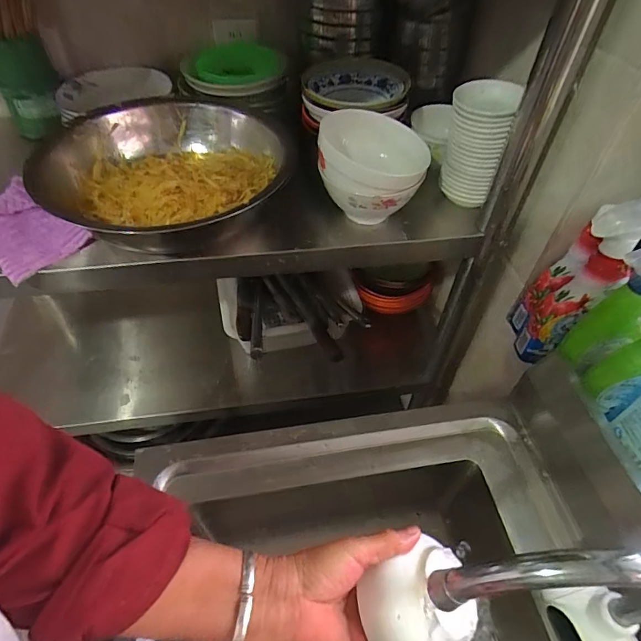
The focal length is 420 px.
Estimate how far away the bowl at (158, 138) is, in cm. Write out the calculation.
Edges: (22, 175), (290, 175)
Actual size ≈ 37.6 cm
Size in the image = 290 − 22 = 268 px
Distance from the camera = focal length × actual size ÷ size in the image = 420 × 37.6 ÷ 268 = 58.9 cm
